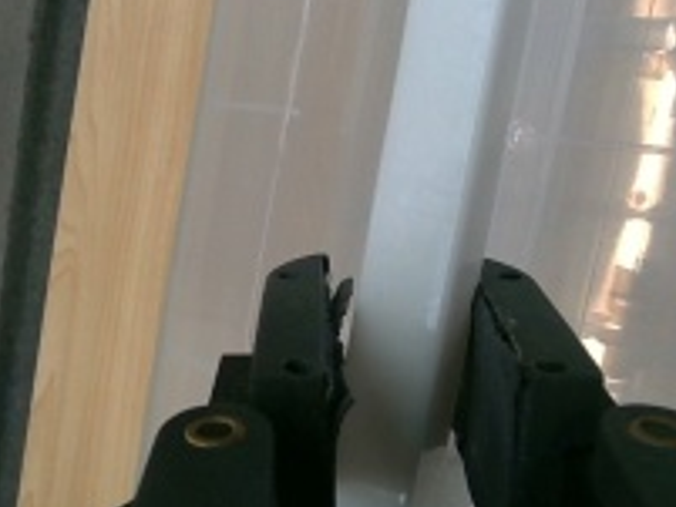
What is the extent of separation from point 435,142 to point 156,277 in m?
0.36

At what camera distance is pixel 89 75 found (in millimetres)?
458

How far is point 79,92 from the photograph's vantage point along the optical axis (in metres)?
0.46

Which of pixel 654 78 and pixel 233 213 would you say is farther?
pixel 233 213

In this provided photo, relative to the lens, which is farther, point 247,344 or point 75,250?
point 75,250

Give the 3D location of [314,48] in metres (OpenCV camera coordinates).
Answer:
(-0.013, -0.105, 0.377)

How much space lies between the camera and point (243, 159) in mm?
397

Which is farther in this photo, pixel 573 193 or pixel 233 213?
pixel 233 213

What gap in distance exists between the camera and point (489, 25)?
0.09 metres

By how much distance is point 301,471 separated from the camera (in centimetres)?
7.9

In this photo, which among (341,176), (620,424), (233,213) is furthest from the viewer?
(233,213)

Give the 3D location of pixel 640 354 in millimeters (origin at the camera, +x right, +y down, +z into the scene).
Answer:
(122, 41, 296)

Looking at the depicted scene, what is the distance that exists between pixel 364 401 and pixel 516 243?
0.794 feet

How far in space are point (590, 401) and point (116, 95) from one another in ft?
1.37

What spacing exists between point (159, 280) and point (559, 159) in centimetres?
23.4

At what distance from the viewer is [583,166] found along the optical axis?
30.9 centimetres

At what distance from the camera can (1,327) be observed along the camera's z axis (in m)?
1.42

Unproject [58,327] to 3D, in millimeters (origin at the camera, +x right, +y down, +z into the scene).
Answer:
(-181, 48, 466)

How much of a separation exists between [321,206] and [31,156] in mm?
1186

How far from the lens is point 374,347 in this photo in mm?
92

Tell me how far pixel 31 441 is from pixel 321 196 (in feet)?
0.88

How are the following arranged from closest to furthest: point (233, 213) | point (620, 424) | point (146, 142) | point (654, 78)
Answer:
point (620, 424), point (654, 78), point (233, 213), point (146, 142)

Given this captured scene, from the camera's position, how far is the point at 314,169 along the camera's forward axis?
0.38m
